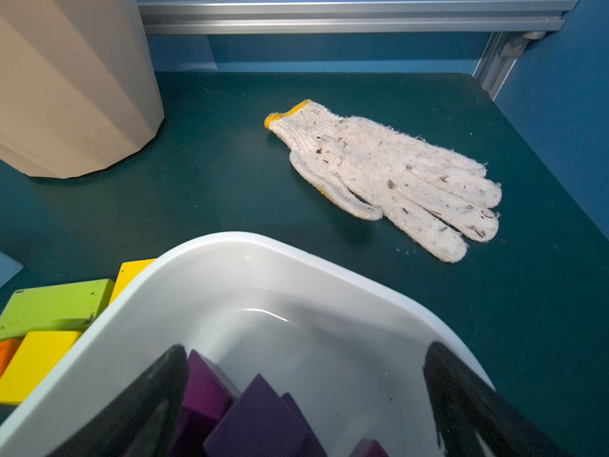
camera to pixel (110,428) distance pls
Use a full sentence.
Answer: Pixel (110,428) has a depth from the camera of 6.5 cm.
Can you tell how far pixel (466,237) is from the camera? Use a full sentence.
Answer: In this image, the depth of pixel (466,237) is roughly 21.4 cm.
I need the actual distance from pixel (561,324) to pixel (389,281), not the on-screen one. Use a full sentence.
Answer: From pixel (561,324) to pixel (389,281) it is 11.2 cm.
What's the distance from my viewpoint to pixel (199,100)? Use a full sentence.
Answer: Pixel (199,100) appears at a camera distance of 33.3 cm.
